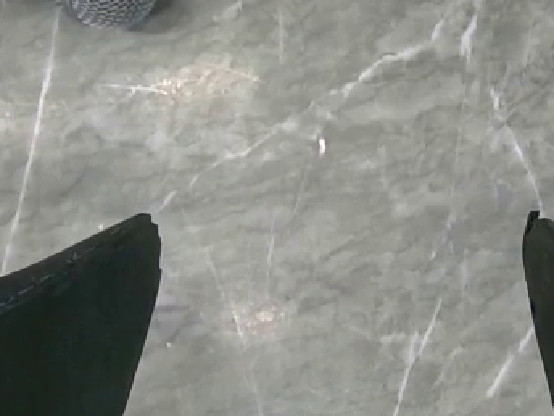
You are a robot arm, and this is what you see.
Query: Report the depth value at the point at (500, 329). I need it in cm. Digits only.
Result: 32.2
Query: Need depth of the point at (300, 384) from the camera. I need it in cm. Digits only.
Result: 35.0
Query: How far away does the point at (13, 131) sit from the point where this was shot in cm? Digits only.
Result: 36.5
